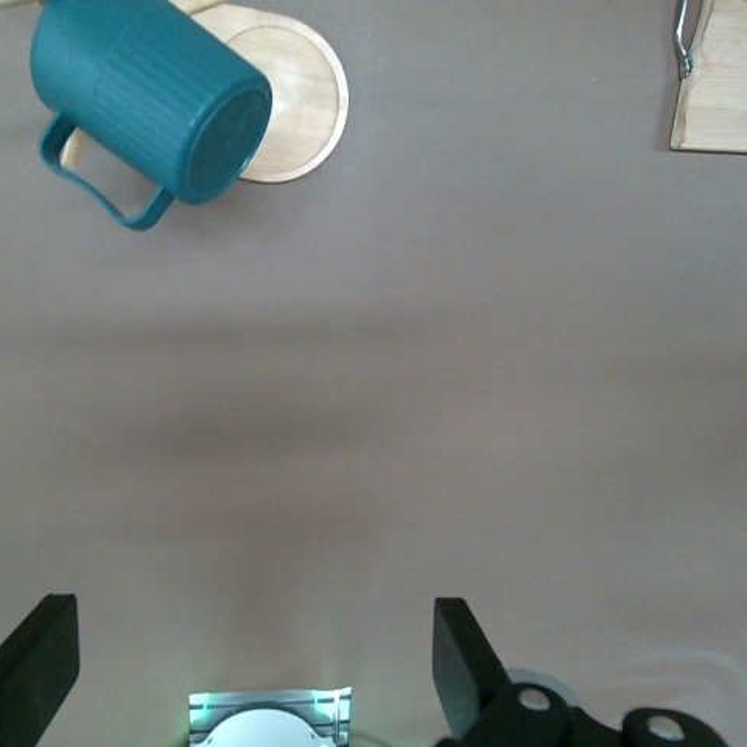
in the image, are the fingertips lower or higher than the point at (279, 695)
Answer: higher
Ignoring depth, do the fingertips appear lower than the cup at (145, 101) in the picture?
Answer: yes
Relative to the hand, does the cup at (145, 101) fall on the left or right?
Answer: left
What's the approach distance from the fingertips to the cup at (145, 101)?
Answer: approx. 12.8 centimeters
